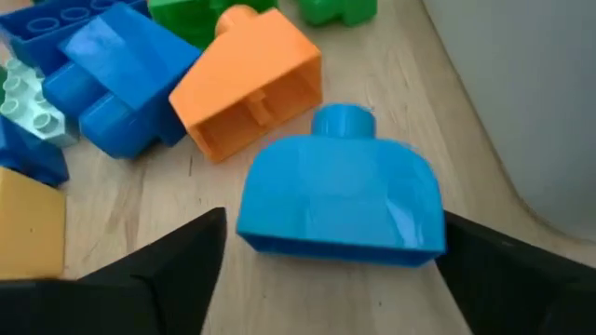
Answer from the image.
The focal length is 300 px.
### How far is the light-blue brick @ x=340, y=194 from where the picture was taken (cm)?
Estimated at 8.6 cm.

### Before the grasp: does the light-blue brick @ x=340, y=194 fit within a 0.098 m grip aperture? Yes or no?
yes

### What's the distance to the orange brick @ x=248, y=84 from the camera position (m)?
About 0.119 m from the camera.

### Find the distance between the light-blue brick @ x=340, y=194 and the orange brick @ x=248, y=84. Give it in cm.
It's about 6.1 cm.

